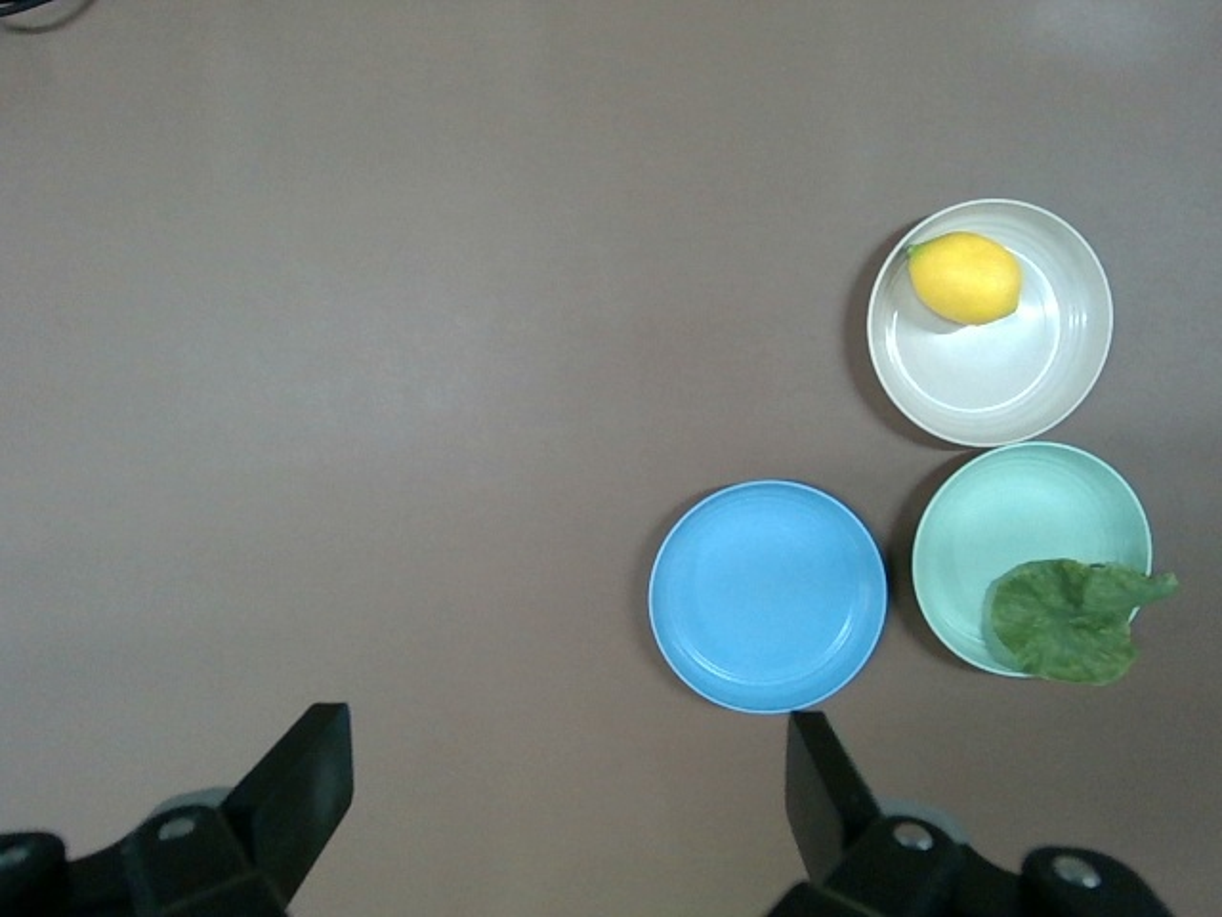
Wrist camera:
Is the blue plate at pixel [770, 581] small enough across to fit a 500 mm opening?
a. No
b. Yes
b

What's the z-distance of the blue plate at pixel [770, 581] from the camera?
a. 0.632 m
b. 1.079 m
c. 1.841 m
a

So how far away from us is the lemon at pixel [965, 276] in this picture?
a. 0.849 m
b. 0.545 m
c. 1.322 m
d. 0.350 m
b

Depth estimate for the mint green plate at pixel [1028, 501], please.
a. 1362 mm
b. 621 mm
b

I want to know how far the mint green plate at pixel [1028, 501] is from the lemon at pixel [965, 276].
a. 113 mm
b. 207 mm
b

